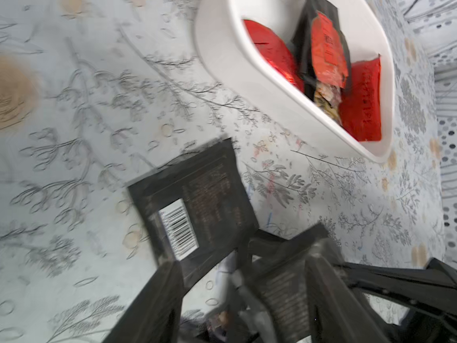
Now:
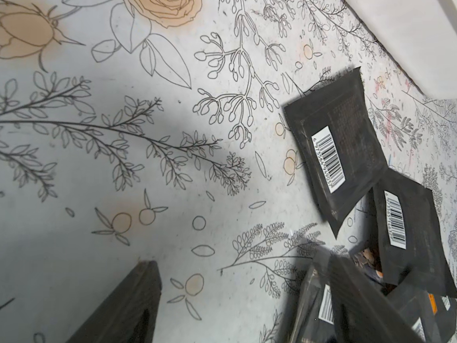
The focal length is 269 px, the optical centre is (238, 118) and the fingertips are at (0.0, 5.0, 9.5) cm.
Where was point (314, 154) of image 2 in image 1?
[162, 227]
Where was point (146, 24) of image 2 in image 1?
out of view
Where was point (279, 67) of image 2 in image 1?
[127, 149]
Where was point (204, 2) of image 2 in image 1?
[38, 103]
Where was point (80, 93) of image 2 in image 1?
out of view
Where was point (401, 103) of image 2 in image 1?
[289, 162]
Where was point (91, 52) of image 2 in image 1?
out of view
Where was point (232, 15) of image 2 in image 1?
[72, 110]
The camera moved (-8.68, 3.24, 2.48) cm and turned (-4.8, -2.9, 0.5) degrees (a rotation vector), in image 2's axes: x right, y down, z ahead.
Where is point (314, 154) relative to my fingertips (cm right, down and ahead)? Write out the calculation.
Same point in image 1: (162, 227)
Lens distortion: small
Corrected for the turn = (162, 227) rotated by (4.8, 2.9, -0.5) degrees = (179, 201)
Parallax in x = 179 − 314 = -135 px
Pixels from centre = 179 − 238 = -59 px
Depth = (focal length × move right − pixels from centre × move ahead) / parallax = (269 × (-8.68) − (-59) × 2.48) / (-135) = (-2334.92 − (-146.32)) / (-135) = -2188.6 / (-135) = 16.2 cm
Right of the camera = (x − centre x) × depth / focal length = (314 − 238) × 16.2 / 269 = 4.6 cm
Down from the camera = (y − centre y) × depth / focal length = (154 − 118) × 16.2 / 269 = 2.2 cm
From the fingertips = (right, down, depth) − fingertips = (4.6, 2.2, 16.2) − (0.0, 5.0, 9.5) = (4.6, -2.8, 6.7) cm
If I closed now, would that point be between the fingertips? no
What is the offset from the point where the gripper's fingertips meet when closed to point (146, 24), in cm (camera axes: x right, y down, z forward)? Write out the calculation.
Same point in image 1: out of view, so can't triangulate
Estimated depth ≈ 11.0 cm
Right of the camera ≈ -3.8 cm
Down from the camera ≈ -3.6 cm
From the fingertips = (right, down, depth) − fingertips = (-3.8, -3.6, 11.0) − (0.0, 5.0, 9.5) = (-3.8, -8.6, 1.5) cm
If I closed now, would that point be between the fingertips? no
